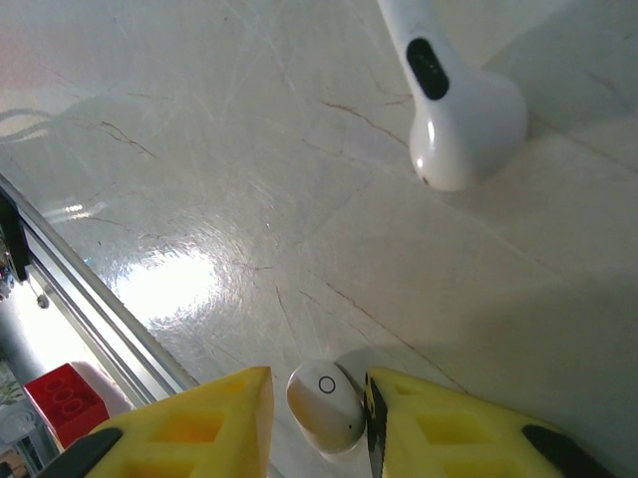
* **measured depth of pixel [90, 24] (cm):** 11.5
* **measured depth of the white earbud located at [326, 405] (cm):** 8.8
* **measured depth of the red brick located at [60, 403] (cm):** 28.1
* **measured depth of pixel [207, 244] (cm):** 11.7
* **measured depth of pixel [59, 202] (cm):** 19.6
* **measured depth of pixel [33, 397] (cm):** 28.7
